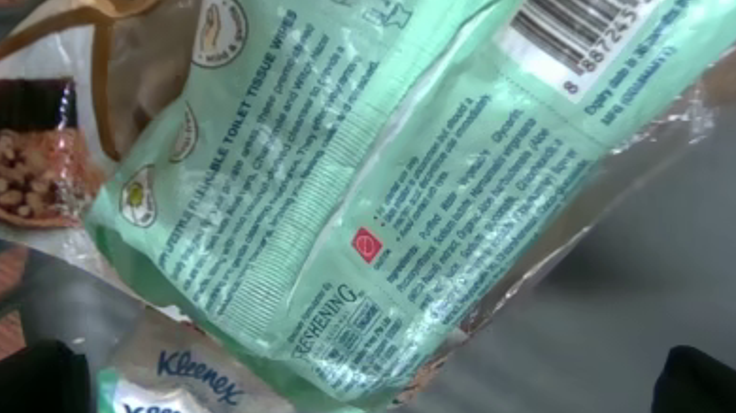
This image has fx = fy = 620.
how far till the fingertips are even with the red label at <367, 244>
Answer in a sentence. The remaining forward travel before the fingers are even with the red label at <367, 244> is 2.1 centimeters.
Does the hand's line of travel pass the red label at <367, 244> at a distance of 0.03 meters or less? yep
